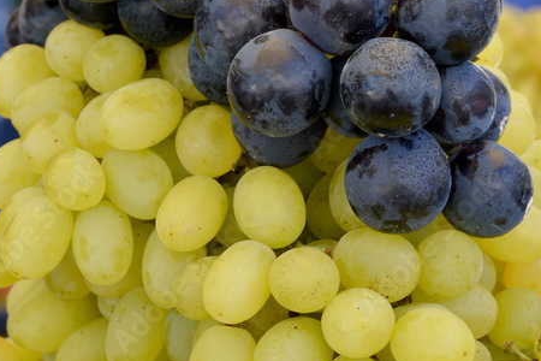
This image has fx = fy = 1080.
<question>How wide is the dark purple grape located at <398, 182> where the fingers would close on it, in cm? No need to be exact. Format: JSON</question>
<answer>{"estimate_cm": 2}</answer>
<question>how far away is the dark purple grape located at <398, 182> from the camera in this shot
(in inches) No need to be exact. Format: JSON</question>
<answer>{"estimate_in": 9}</answer>
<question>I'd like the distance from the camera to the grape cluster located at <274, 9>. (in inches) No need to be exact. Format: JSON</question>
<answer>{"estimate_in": 10}</answer>
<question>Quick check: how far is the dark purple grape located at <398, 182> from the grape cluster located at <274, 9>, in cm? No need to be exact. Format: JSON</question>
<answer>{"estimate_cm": 5}</answer>
